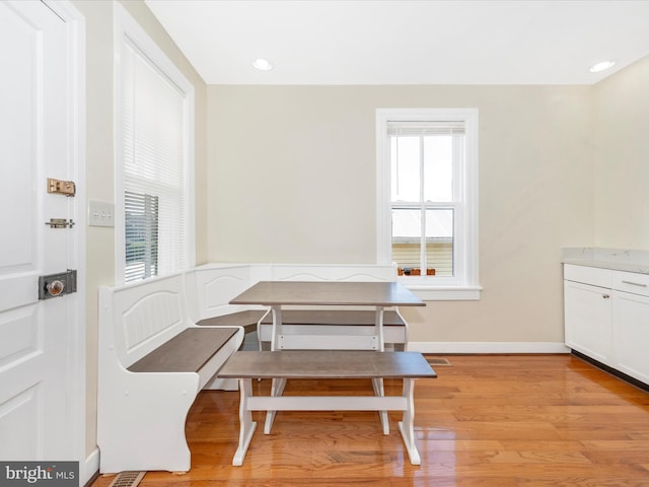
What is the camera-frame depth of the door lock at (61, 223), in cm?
139.9
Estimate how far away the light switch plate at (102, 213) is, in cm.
164.6
